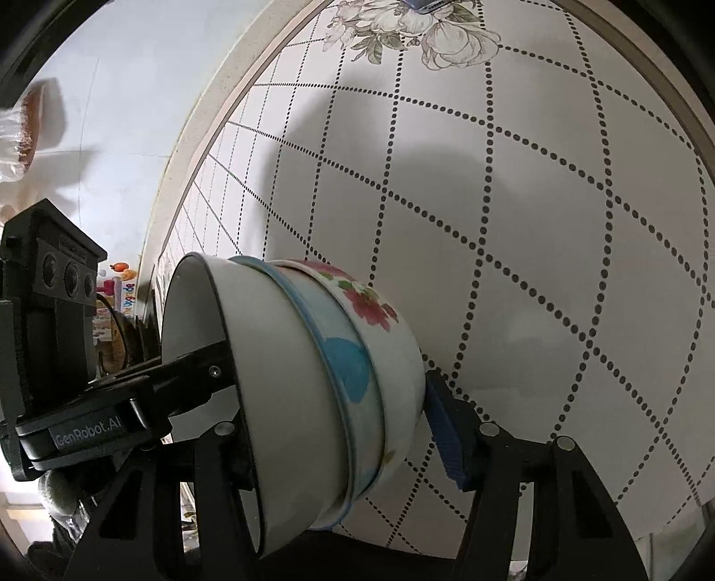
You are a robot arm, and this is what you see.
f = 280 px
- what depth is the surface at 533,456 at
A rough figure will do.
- 6 cm
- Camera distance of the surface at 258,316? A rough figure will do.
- 7 cm
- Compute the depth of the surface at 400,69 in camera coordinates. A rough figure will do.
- 12 cm
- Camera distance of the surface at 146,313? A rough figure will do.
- 75 cm
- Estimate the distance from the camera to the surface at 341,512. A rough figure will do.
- 7 cm
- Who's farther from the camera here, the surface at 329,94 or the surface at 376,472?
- The surface at 329,94
